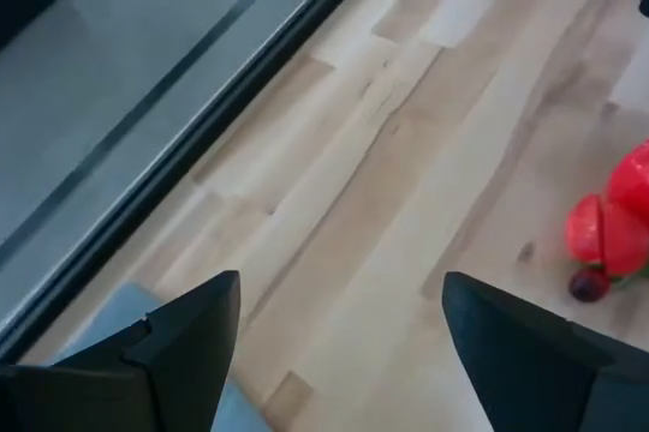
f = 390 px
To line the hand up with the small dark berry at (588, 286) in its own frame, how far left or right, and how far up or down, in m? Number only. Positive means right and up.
[+0.166, -0.066]
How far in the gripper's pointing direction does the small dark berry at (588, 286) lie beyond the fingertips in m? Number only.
0.117
